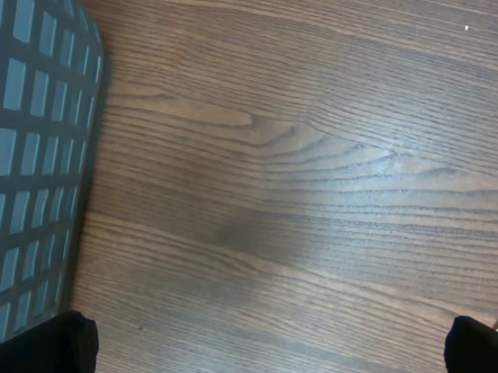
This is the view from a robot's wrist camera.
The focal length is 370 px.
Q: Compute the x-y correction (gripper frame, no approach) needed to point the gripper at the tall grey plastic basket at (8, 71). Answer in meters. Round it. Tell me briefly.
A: Shift 0.14 m to the left and 0.05 m up.
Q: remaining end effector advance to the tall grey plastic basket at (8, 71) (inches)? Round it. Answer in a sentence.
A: The along-axis distance from the fingertips to the tall grey plastic basket at (8, 71) works out to 5 in.
